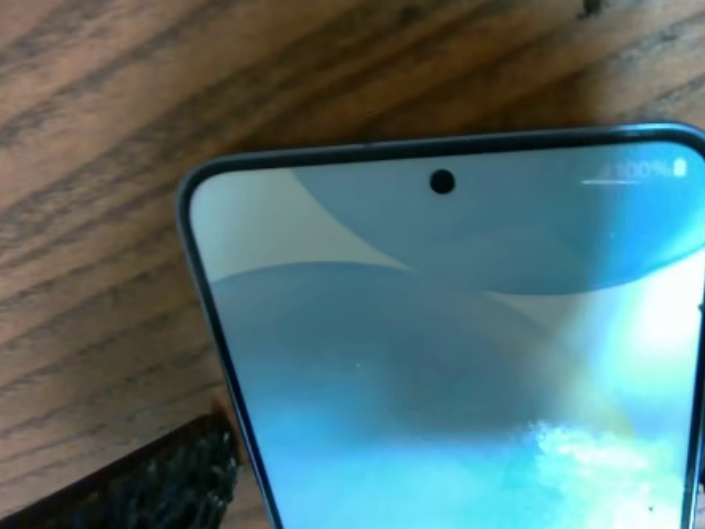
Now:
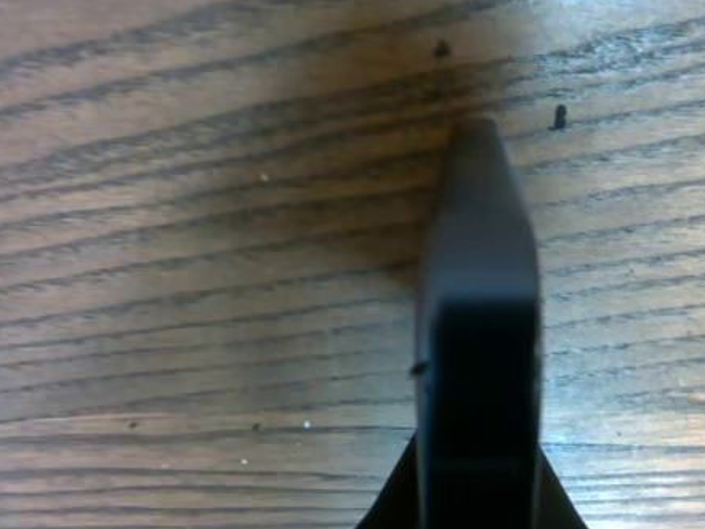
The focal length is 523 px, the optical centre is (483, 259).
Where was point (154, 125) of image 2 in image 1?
[83, 158]
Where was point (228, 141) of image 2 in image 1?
[173, 154]
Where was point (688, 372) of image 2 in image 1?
out of view
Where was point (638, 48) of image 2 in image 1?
out of view
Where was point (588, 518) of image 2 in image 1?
moved
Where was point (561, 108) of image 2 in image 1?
out of view
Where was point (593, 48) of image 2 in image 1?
out of view
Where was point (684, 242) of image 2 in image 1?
out of view
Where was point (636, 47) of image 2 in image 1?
out of view
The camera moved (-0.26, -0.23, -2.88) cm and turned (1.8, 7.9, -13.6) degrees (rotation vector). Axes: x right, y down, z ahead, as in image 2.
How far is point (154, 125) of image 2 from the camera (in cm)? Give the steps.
In image 1: (83, 158)
Lens distortion: small
Without the rotation = (83, 158) rotated by (-1.8, -7.9, 13.6) degrees = (-1, 53)
Disparity in x = -1 - 154 = -155 px
Pixels from centre = -1 - 483 = -484 px
Depth = (focal length * move right - pixels from centre * move ahead) / disparity = (523 * (-0.26) - (-484) * (-2.88)) / (-155) = (-135.98 - 1393.92) / (-155) = -1529.9 / (-155) = 9.9 cm
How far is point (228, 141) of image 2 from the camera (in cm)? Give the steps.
In image 1: (173, 154)
Lens distortion: small
Without the rotation = (173, 154) rotated by (-1.8, -7.9, 13.6) degrees = (106, 77)
Disparity in x = 106 - 228 = -122 px
Pixels from centre = 106 - 483 = -377 px
Depth = (focal length * move right - pixels from centre * move ahead) / disparity = (523 * (-0.26) - (-377) * (-2.88)) / (-122) = (-135.98 - 1085.76) / (-122) = -1221.74 / (-122) = 10.0 cm
